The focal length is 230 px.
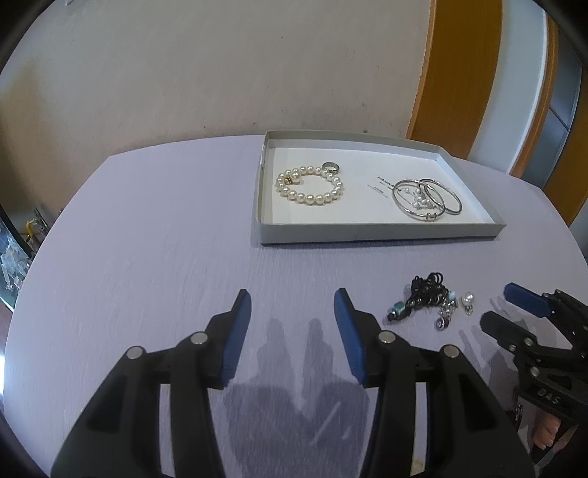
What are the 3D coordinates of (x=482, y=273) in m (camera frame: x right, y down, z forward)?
(0.205, 0.034, 0.179)

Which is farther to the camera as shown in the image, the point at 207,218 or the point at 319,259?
the point at 207,218

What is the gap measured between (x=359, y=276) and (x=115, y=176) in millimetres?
392

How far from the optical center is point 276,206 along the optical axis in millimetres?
227

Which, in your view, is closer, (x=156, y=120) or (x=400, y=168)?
(x=400, y=168)

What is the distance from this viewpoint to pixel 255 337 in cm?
14.4

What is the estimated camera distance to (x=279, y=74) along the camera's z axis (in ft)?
0.930

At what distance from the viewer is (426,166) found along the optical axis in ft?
1.008

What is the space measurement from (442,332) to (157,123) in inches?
20.21

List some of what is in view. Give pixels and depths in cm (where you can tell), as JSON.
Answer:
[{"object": "pearl bracelet", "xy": [311, 186]}, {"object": "small ring", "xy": [331, 168]}, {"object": "grey tray", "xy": [368, 232], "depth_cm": 18.5}]

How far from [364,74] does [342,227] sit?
0.285 metres

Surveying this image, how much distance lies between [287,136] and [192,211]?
0.572 ft

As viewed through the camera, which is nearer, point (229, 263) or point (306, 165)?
point (229, 263)

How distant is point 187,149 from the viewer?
1.049 ft

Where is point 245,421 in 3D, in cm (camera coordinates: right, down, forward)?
(-3.0, 11.2, 10.6)

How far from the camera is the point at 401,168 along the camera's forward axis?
0.294 meters

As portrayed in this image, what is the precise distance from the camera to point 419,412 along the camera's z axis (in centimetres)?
10.3

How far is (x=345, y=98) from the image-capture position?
0.315 m
